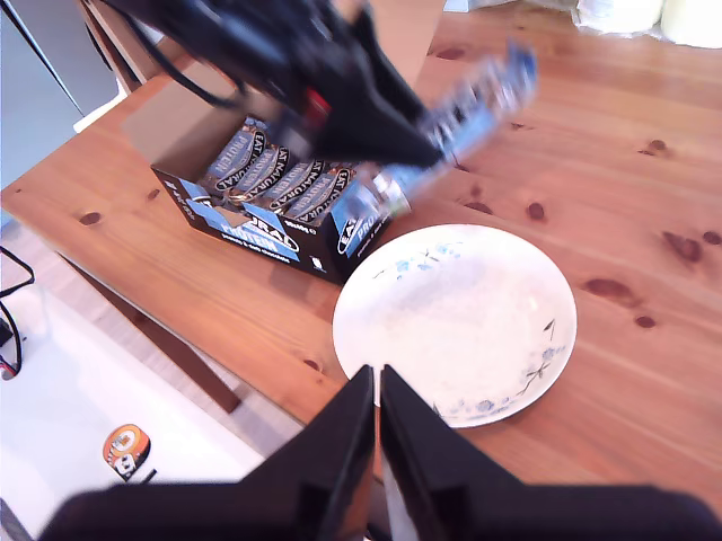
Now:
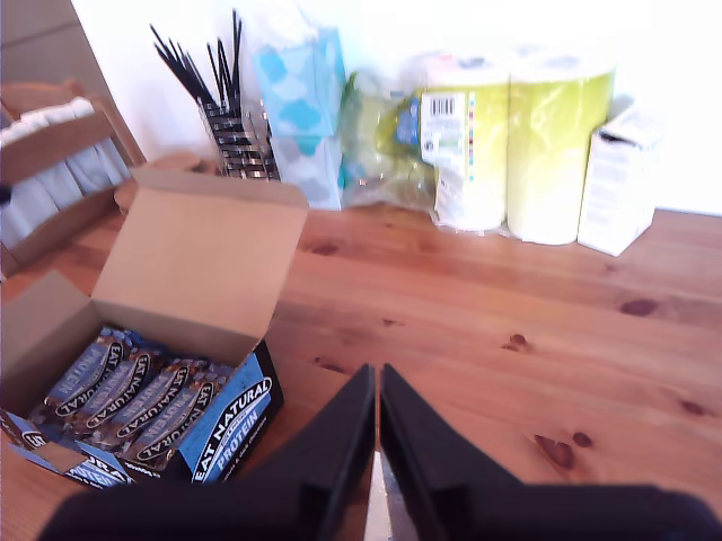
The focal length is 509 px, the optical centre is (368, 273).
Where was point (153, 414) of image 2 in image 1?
[299, 192]
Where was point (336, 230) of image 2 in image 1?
[463, 33]
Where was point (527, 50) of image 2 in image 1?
out of view
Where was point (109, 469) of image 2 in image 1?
[269, 229]
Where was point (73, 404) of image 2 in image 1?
[229, 181]
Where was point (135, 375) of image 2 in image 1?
[279, 161]
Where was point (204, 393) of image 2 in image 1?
[342, 178]
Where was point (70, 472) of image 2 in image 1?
[232, 234]
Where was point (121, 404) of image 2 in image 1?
[269, 183]
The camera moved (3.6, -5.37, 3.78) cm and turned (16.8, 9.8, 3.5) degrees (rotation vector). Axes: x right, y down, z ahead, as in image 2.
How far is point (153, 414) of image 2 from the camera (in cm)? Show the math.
Match in image 1: (299, 192)
Lens distortion: small
Without the rotation = (299, 192) rotated by (-16.8, -9.8, -3.5) degrees = (207, 350)
Disparity in y = 350 - 414 = -64 px
Pixels from centre = 350 - 273 = 77 px
Depth = (focal length × move down - pixels from centre × move ahead) / disparity = (509 × (-5.37) - 77 × 3.78) / (-64) = (-2733.33 - 291.06) / (-64) = -3024.39 / (-64) = 47.3 cm
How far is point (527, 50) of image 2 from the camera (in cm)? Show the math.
Match in image 1: out of view, so can't triangulate
Depth by eye ≈ 65.0 cm
